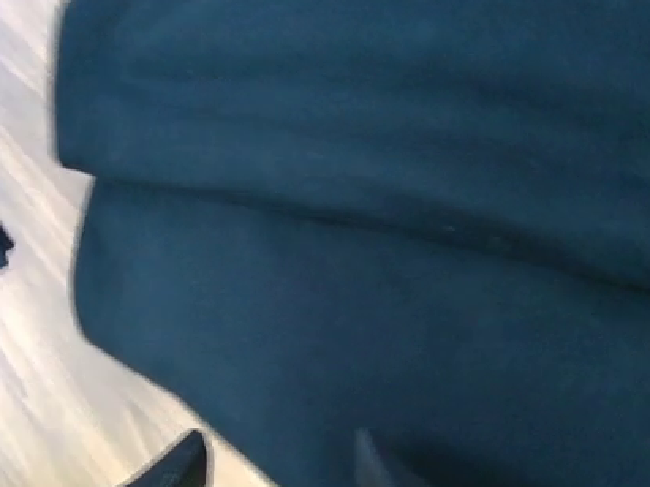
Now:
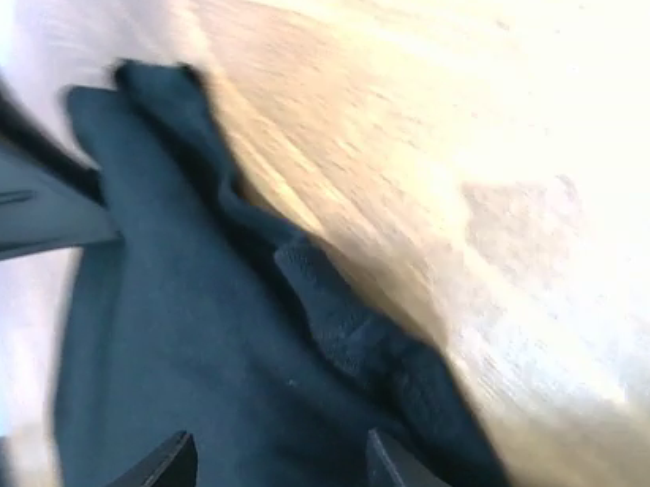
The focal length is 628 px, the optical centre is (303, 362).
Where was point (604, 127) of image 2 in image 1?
out of view
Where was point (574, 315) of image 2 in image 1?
out of view
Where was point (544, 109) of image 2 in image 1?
out of view
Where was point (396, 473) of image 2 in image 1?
on the gripper
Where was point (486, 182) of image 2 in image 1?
out of view
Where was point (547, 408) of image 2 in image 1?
out of view
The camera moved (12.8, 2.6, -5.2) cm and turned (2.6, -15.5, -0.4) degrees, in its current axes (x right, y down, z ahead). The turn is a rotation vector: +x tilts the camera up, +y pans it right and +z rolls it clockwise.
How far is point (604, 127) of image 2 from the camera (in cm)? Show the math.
In image 1: out of view, so can't triangulate
Depth by eye ≈ 10.6 cm
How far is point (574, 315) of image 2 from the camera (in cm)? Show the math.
In image 1: out of view, so can't triangulate
Depth by eye ≈ 11.2 cm
